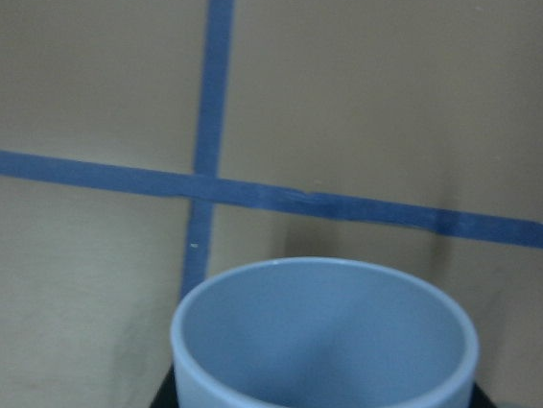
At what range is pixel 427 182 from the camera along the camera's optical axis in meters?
0.169

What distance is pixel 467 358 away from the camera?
0.121 m

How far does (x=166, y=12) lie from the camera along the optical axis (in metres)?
0.170

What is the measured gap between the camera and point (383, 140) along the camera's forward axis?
169 mm

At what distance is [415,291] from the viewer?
5.73 inches

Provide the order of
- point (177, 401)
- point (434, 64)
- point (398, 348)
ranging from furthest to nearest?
1. point (434, 64)
2. point (398, 348)
3. point (177, 401)

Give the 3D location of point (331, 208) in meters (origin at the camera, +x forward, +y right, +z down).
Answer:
(0.173, 0.023, 0.002)

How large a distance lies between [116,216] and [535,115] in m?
0.165

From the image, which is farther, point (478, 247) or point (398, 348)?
point (478, 247)

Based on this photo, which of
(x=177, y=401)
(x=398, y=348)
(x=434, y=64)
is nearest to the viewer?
(x=177, y=401)

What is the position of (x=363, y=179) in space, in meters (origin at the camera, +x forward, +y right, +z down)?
(0.171, 0.035, -0.010)

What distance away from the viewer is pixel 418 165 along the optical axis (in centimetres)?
16.9

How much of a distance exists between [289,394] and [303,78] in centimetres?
11.4

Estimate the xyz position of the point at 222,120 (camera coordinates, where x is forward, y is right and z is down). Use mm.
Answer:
(172, -19, -32)

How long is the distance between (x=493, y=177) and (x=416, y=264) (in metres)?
0.044

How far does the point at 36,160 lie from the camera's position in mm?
179

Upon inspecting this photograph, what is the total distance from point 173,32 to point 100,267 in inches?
3.81

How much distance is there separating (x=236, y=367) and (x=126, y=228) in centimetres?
7.3

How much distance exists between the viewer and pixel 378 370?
0.468ft

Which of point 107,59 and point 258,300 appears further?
point 107,59

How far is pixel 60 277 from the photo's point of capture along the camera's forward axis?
18.3 centimetres

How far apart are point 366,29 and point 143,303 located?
13.8cm

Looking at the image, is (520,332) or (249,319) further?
(520,332)
